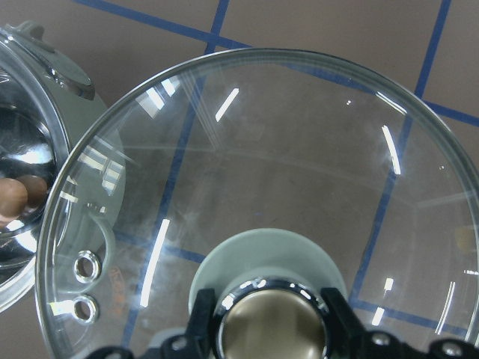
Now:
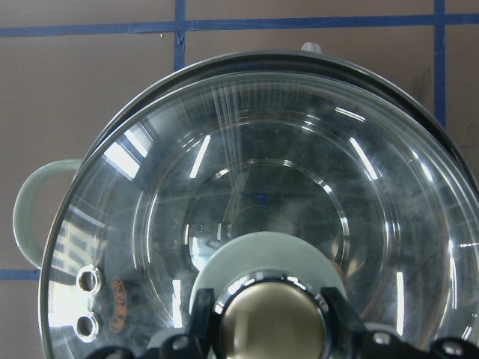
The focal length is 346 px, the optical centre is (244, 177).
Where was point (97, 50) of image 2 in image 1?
out of view
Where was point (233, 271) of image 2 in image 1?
moved
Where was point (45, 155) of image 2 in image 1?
out of view
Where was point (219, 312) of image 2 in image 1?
moved
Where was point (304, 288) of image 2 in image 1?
moved
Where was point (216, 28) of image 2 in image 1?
out of view
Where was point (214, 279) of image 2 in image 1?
moved
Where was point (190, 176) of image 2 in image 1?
out of view
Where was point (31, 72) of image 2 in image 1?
out of view
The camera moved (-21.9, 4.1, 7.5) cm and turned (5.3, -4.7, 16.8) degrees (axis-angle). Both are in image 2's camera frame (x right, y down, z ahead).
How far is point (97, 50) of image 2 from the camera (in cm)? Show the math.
Same point in image 1: out of view, so can't triangulate
Depth: about 33.2 cm
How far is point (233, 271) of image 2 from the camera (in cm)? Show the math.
Same point in image 1: it moved, so can't triangulate
Depth: about 14.1 cm
